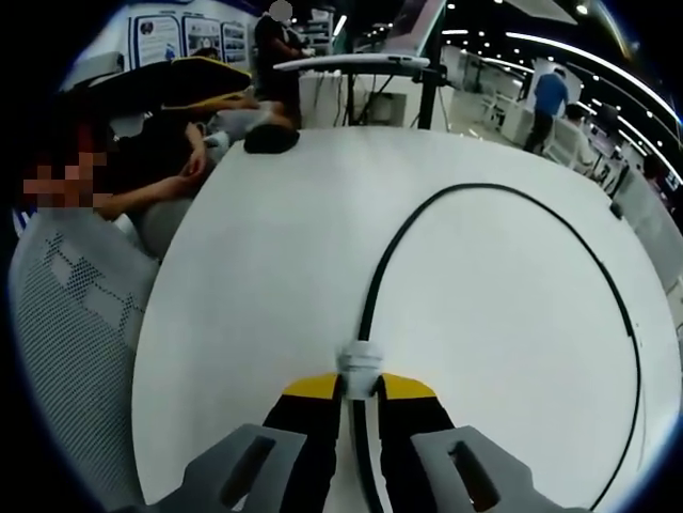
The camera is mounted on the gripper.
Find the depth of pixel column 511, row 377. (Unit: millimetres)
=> 116 millimetres
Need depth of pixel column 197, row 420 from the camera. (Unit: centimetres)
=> 9.5 centimetres
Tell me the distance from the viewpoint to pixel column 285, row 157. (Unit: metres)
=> 0.285 metres
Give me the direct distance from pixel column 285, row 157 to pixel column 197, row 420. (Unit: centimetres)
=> 31.7 centimetres
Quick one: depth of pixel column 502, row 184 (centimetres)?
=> 26.8 centimetres
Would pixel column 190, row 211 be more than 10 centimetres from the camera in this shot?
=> yes
